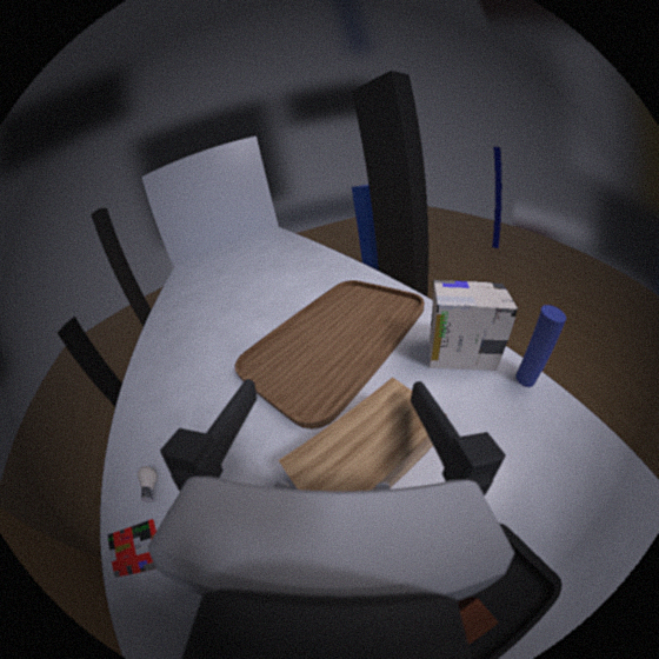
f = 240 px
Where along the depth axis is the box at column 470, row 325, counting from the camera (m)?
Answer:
0.200
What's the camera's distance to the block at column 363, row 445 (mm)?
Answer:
149
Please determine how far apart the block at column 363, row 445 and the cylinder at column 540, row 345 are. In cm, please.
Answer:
18.5
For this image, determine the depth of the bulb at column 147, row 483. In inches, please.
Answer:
6.2
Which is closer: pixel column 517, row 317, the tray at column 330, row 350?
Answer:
tray at column 330, row 350
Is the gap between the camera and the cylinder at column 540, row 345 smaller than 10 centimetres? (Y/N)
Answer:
N
